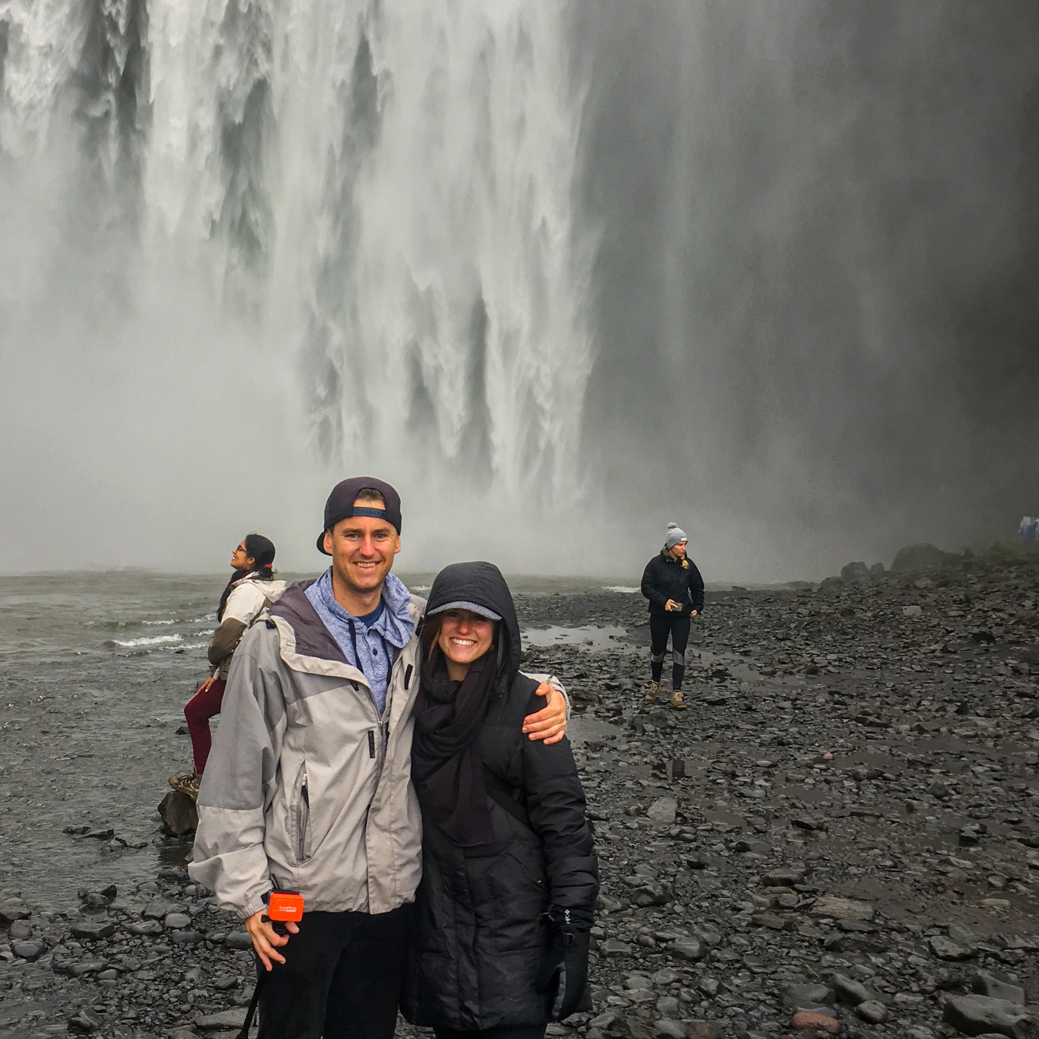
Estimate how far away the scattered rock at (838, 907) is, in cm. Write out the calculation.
Edge pixels: (812, 903), (873, 917)
Actual size ~ 36.0 cm
Size in pixels = sqrt((873 - 812)**2 + (917 - 903)**2) = 63 px
Focal length ~ 1090 px
Distance from the camera = focal length * actual size / size in pixels = 1090 * 36.0 / 63 = 622.9 cm
